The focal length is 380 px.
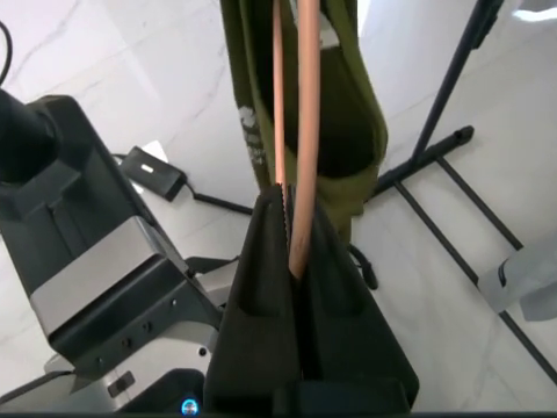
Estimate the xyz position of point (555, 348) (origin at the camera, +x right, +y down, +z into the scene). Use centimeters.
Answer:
(65.2, 33.0, 91.6)

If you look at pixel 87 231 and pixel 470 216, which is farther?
pixel 470 216

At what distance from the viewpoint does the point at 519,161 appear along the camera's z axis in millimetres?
1088

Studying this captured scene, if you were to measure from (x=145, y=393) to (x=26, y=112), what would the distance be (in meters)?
0.313

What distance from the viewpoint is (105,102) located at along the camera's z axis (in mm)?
1303

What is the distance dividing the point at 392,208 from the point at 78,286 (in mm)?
889

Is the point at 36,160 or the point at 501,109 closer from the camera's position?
the point at 36,160

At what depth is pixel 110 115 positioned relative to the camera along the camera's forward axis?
4.205 feet

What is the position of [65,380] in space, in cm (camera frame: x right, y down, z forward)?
(-21.1, 17.0, 35.5)

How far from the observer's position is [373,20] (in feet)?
4.311

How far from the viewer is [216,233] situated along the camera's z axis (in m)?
1.097

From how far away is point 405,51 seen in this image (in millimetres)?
1257

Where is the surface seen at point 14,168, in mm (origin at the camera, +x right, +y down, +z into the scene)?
(-283, -43, 382)

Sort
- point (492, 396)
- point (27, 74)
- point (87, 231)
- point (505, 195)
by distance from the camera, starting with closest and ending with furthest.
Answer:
1. point (87, 231)
2. point (492, 396)
3. point (505, 195)
4. point (27, 74)

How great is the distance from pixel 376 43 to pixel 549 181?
67.0 centimetres

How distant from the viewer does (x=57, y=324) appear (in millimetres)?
352

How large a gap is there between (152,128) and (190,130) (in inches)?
5.48

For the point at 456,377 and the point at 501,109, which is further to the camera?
the point at 501,109

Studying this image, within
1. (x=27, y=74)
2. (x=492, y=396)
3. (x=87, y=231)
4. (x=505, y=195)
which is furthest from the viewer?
(x=27, y=74)

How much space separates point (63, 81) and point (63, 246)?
4.109 ft

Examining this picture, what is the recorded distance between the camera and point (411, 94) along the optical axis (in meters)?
1.199

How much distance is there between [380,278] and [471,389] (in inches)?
12.81

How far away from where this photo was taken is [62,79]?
53.70 inches
